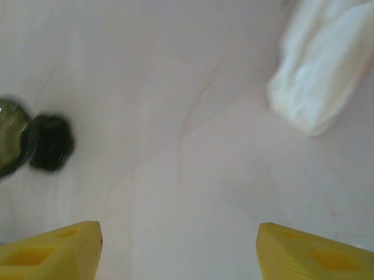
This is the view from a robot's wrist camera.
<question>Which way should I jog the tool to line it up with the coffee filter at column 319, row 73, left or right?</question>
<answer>The coffee filter at column 319, row 73? right.</answer>
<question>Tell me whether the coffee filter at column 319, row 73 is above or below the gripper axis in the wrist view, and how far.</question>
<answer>You need 35 millimetres up.</answer>
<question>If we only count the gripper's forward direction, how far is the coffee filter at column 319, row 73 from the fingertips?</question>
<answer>151 millimetres or so.</answer>
